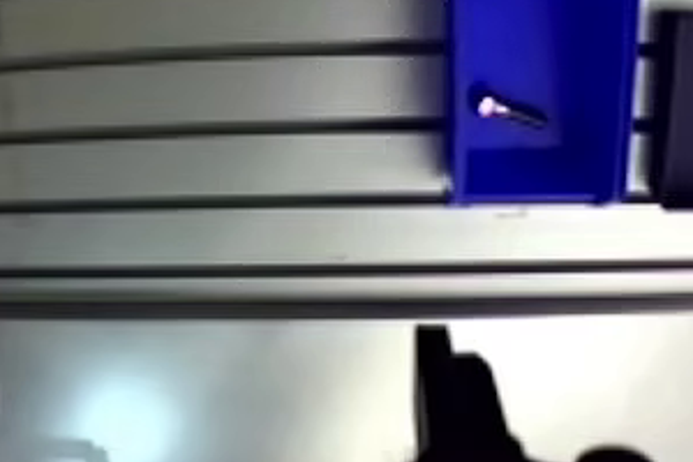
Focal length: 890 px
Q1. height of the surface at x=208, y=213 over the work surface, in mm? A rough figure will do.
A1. ~0 millimeters

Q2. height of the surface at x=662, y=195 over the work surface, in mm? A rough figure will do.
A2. ~20 millimeters

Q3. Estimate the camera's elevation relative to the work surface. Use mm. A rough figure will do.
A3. ~543 millimeters

